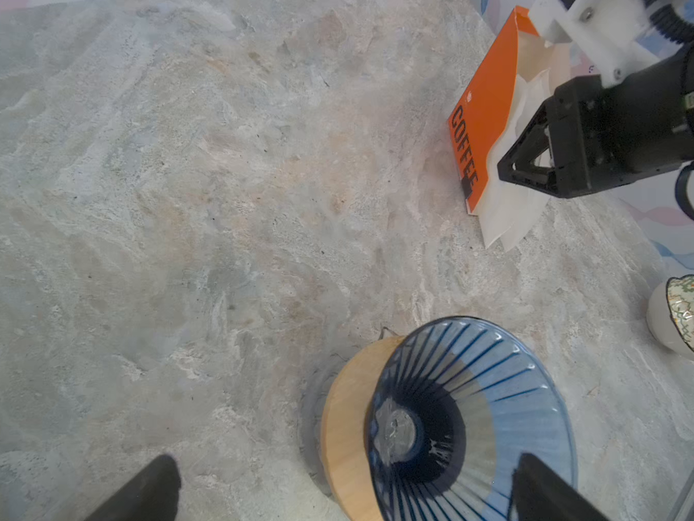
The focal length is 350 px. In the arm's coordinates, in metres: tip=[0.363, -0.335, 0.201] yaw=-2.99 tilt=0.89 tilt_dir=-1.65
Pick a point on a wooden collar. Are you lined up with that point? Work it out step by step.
Wooden collar: pixel (345, 429)
Spot straight below the gripper: (277, 442)
Offset right in the picture ≈ 0.024 m
Offset up in the picture ≈ 0.010 m
Picture right, in the arm's axes = (cos(yaw), sin(yaw)) = (cos(-2.99), sin(-2.99)) = (-0.989, -0.151)
Picture up, in the arm's axes = (-sin(yaw), cos(yaw)) = (0.151, -0.989)
Move = offset right * picture right + offset up * picture up = 0.024 * (-0.989, -0.151) + 0.010 * (0.151, -0.989) = (-0.022, -0.014) m
New position = tip + move = (0.363, -0.335) + (-0.022, -0.014) = (0.341, -0.349) m
Distance to move = sqrt((-0.022)^2 + (-0.014)^2) = 0.026 m
Lined up (within 0.02 m)? 0.026 >= 0.02, so no
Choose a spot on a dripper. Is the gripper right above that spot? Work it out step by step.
Dripper: pixel (470, 429)
Spot straight below the gripper: (277, 442)
Offset right in the picture ≈ 0.092 m
Offset up in the picture ≈ 0.008 m
Picture right, in the arm's axes = (cos(yaw), sin(yaw)) = (cos(-2.99), sin(-2.99)) = (-0.989, -0.151)
Picture up, in the arm's axes = (-sin(yaw), cos(yaw)) = (0.151, -0.989)
Move = offset right * picture right + offset up * picture up = 0.092 * (-0.989, -0.151) + 0.008 * (0.151, -0.989) = (-0.090, -0.022) m
New position = tip + move = (0.363, -0.335) + (-0.090, -0.022) = (0.273, -0.357) m
Distance to move = sqrt((-0.090)^2 + (-0.022)^2) = 0.093 m
Lined up (within 0.02 m)? 0.093 >= 0.02, so no
